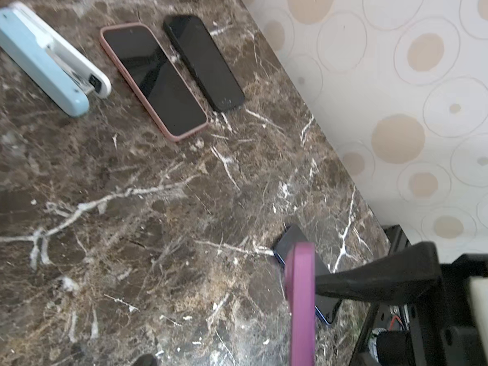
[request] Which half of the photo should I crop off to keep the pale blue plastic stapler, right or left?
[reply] right
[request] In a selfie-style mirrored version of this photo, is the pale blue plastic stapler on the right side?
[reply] yes
